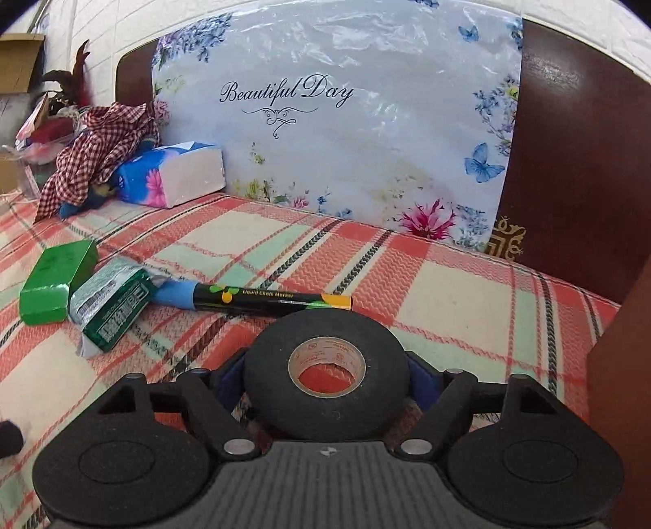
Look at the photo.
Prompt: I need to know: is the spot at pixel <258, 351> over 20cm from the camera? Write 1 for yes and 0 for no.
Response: 0

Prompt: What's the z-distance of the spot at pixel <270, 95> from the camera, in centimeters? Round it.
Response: 28

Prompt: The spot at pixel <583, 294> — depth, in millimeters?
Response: 209

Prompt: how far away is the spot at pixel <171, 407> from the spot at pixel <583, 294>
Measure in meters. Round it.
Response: 0.32

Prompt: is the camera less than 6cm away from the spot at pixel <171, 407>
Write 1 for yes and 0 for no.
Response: 0

